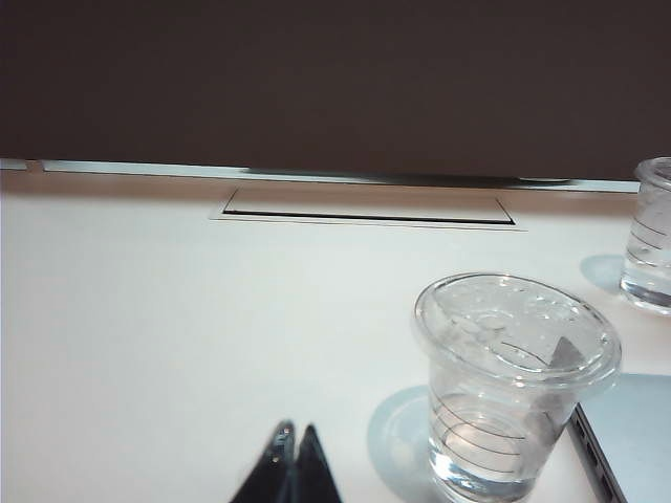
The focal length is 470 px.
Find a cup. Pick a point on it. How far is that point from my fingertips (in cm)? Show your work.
Where the fingertips would meet: pixel (297, 443), depth ~ 9.5 cm
Cup: pixel (646, 272), depth ~ 44.7 cm
Ahead = object depth - fingertip depth = 44.7 - 9.5 = 35.2 cm
Right of the fingertips ~ 29.1 cm
Down from the fingertips ~ -1.9 cm
Distance = sqrt(ahead**2 + right**2 + down**2) = sqrt(35.2**2 + 29.1**2 + (-1.9)**2) = 45.7 cm
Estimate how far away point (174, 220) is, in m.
0.63
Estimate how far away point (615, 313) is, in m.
0.45
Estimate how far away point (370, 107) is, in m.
0.71
